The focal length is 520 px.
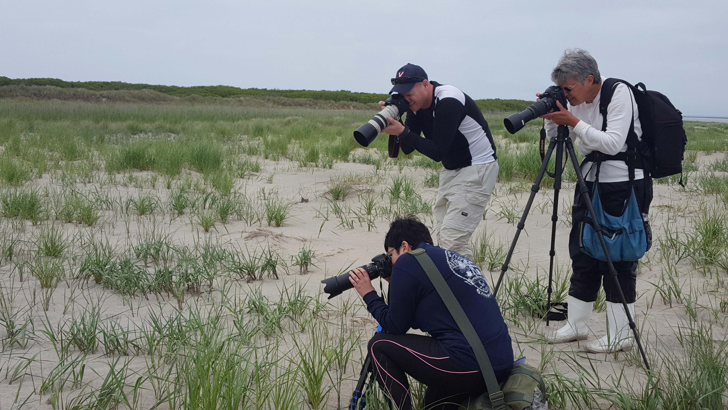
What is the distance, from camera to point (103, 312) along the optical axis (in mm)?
3453

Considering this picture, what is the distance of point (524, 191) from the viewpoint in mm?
7777

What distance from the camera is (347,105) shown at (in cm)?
4556

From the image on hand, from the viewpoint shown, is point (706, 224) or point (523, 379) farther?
point (706, 224)

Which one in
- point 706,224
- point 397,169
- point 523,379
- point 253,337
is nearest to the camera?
point 523,379

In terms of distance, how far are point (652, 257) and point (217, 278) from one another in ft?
12.6

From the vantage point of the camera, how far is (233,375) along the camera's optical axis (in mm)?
2232

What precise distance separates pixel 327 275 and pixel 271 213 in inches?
69.5

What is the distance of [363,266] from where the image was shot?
2545 mm

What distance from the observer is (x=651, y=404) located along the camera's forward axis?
2.20 meters

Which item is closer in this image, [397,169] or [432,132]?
[432,132]

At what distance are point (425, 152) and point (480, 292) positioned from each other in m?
1.47

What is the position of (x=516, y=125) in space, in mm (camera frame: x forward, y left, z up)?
(3047, -887, 463)

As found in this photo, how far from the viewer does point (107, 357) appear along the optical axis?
2.81 m

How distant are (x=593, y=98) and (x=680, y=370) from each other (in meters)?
1.50

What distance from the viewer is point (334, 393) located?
2701 millimetres

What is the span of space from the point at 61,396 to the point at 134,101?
1401 inches

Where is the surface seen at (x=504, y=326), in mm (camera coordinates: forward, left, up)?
(2271, -610, -529)

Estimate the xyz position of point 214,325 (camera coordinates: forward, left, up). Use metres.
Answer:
(2.70, 0.77, -0.62)

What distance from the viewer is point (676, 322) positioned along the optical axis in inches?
136

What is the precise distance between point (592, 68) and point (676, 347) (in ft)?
5.63

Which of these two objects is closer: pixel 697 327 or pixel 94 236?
pixel 697 327

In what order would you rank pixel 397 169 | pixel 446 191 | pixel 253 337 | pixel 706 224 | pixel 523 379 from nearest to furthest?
pixel 523 379
pixel 253 337
pixel 446 191
pixel 706 224
pixel 397 169
